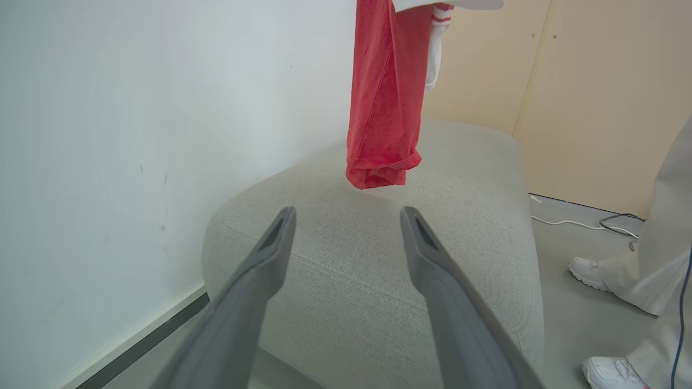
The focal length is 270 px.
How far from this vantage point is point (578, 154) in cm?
119.6

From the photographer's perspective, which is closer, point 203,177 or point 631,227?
point 203,177

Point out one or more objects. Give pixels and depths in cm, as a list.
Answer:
- seat (378,259): 36.3 cm

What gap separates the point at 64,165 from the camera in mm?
358

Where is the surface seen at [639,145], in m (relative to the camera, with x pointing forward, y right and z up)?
(1.074, 1.275, 0.263)

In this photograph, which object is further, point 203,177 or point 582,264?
point 582,264

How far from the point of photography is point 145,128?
0.44m

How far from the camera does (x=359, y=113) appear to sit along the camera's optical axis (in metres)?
0.34

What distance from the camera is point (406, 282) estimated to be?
1.109 ft

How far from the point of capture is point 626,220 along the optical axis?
1.17 meters

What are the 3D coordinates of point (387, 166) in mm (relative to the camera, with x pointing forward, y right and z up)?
(369, 55, 56)

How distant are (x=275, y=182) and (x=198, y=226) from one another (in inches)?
8.95

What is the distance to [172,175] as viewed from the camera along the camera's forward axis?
508 millimetres

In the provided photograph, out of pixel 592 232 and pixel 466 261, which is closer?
pixel 466 261

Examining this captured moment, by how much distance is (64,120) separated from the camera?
34.5cm

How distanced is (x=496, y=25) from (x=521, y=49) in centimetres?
15.8

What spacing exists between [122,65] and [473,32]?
1.36m

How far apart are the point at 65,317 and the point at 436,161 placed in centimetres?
78.4
